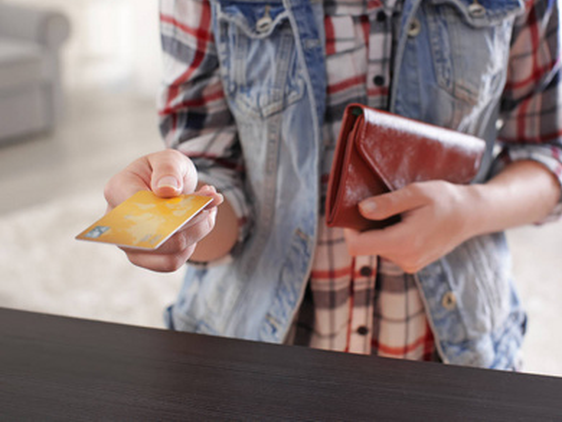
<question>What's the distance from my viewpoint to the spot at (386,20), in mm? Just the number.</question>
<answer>1278</answer>
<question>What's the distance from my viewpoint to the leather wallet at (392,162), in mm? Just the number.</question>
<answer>1205</answer>
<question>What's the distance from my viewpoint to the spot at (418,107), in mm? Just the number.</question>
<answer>1303</answer>
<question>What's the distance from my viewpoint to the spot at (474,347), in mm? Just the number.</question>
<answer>1324</answer>
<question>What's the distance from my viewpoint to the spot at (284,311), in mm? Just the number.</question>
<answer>1303</answer>
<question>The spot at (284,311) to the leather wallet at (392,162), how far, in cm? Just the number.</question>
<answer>22.8</answer>
